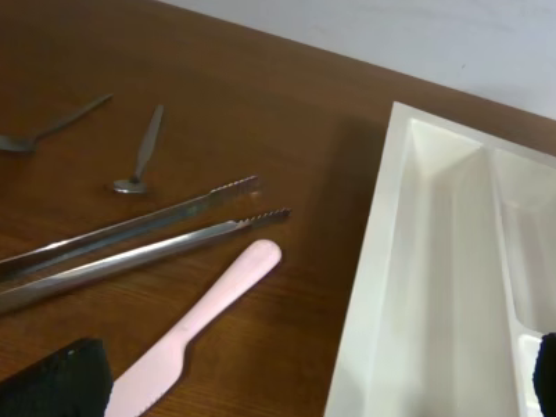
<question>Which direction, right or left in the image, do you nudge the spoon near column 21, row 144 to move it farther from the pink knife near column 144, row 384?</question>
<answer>left</answer>
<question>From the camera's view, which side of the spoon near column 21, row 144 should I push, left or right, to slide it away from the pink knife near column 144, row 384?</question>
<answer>right</answer>
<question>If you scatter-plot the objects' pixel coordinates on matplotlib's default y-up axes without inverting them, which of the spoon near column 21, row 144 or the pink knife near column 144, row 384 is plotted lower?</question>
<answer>the spoon</answer>
